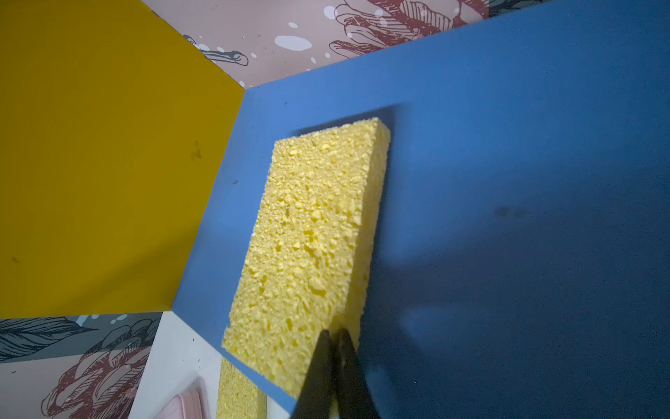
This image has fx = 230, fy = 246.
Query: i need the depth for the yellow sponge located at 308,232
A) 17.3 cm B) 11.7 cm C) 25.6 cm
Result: B) 11.7 cm
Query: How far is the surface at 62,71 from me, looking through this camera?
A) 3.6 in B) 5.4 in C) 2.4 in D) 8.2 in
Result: B) 5.4 in
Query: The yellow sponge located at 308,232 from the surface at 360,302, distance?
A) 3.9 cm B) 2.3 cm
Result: A) 3.9 cm
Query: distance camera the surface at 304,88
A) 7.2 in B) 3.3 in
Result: A) 7.2 in
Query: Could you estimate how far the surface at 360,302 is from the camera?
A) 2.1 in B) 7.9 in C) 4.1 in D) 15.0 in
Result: C) 4.1 in
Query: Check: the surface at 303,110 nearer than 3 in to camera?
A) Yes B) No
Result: B) No
